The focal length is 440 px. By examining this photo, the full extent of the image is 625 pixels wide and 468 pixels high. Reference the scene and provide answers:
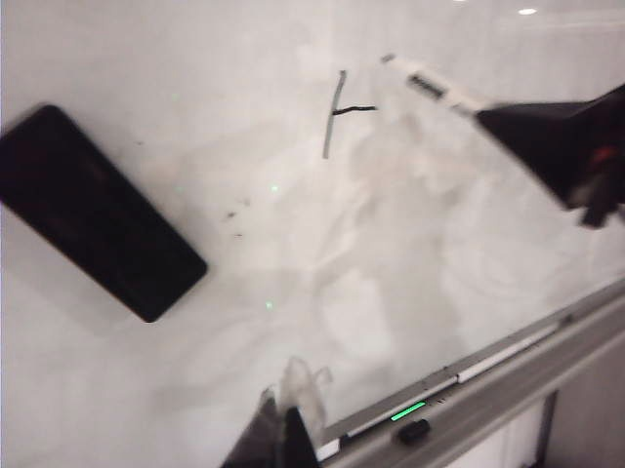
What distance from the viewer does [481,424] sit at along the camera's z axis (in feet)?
1.597

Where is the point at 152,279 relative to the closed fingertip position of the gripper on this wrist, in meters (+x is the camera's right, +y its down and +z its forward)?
(-0.088, -0.012, 0.162)

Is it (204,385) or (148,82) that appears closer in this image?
(148,82)

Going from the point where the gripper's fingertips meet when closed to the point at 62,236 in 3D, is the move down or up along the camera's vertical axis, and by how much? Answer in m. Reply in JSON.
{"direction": "up", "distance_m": 0.037}

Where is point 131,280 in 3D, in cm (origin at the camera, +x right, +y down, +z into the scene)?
(-10.6, 2.5, 24.9)

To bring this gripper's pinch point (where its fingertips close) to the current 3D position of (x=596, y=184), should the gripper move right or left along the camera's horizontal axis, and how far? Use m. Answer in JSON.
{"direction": "right", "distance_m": 0.137}

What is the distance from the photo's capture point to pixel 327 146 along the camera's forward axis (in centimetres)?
32.9

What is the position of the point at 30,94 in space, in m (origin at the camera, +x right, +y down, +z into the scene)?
(-0.141, -0.069, 0.216)

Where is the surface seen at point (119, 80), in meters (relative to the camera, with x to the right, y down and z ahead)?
(-0.107, -0.082, 0.237)

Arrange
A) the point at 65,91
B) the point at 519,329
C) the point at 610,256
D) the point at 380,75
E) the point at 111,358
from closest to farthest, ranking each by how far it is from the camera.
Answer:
the point at 65,91
the point at 111,358
the point at 380,75
the point at 519,329
the point at 610,256

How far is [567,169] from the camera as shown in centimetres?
24.9

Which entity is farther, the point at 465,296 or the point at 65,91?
the point at 465,296

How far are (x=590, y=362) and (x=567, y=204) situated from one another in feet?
1.549

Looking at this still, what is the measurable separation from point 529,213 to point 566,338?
24.7cm

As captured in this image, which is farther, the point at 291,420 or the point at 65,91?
the point at 65,91

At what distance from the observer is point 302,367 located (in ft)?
1.228

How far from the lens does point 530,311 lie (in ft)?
1.997

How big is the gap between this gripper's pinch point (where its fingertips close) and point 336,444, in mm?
376

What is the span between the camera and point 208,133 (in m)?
0.273

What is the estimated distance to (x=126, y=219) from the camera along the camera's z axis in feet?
0.785

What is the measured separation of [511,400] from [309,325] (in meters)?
0.305

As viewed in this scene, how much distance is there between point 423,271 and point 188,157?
0.863ft

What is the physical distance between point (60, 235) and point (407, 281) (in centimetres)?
30.2

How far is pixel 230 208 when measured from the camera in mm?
297

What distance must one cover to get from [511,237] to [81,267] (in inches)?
17.83

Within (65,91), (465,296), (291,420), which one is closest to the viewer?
(291,420)

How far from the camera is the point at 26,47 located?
20.9 cm
